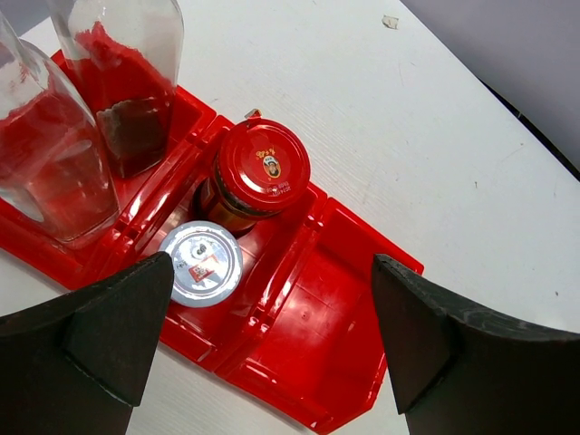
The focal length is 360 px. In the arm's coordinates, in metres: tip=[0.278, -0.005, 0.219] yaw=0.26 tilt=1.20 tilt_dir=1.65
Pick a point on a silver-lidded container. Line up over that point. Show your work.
Silver-lidded container: at (201, 263)
Spot straight below the gripper: (211, 285)
Error right in the image ≈ -0.008 m
Error up in the image ≈ 0.014 m
Image right, in the arm's axes = (cos(yaw), sin(yaw)) = (cos(0.26), sin(0.26)) = (0.966, 0.257)
Image up, in the arm's axes = (-sin(yaw), cos(yaw)) = (-0.257, 0.966)
Move = error right · image right + error up · image up = -0.008 · (0.966, 0.257) + 0.014 · (-0.257, 0.966) = (-0.011, 0.011) m
Target = tip + move = (0.278, -0.005) + (-0.011, 0.011) = (0.267, 0.006) m
Distance to move = √((-0.011)² + 0.011²) = 0.016 m
Lined up already (within 0.02 m)? 0.016 < 0.02, so yes
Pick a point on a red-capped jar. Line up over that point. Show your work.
Red-capped jar: at (263, 168)
Spot straight below the gripper: (211, 285)
Error right in the image ≈ 0.021 m
Error up in the image ≈ 0.074 m
Image right, in the arm's axes = (cos(yaw), sin(yaw)) = (cos(0.26), sin(0.26)) = (0.966, 0.257)
Image up, in the arm's axes = (-sin(yaw), cos(yaw)) = (-0.257, 0.966)
Move = error right · image right + error up · image up = 0.021 · (0.966, 0.257) + 0.074 · (-0.257, 0.966) = (0.001, 0.077) m
Target = tip + move = (0.278, -0.005) + (0.001, 0.077) = (0.279, 0.072) m
Distance to move = √(0.001² + 0.077²) = 0.077 m
Lined up already (within 0.02 m)? 0.077 ≥ 0.02, so no
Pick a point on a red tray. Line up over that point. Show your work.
Red tray: at (317, 299)
Spot straight below the gripper: (211, 285)
Error right in the image ≈ 0.133 m
Error up in the image ≈ -0.002 m
Image right, in the arm's axes = (cos(yaw), sin(yaw)) = (cos(0.26), sin(0.26)) = (0.966, 0.257)
Image up, in the arm's axes = (-sin(yaw), cos(yaw)) = (-0.257, 0.966)
Move = error right · image right + error up · image up = 0.133 · (0.966, 0.257) + (-0.002) · (-0.257, 0.966) = (0.129, 0.032) m
Target = tip + move = (0.278, -0.005) + (0.129, 0.032) = (0.407, 0.027) m
Distance to move = √(0.129² + 0.032²) = 0.133 m
Lined up already (within 0.02 m)? 0.133 ≥ 0.02, so no
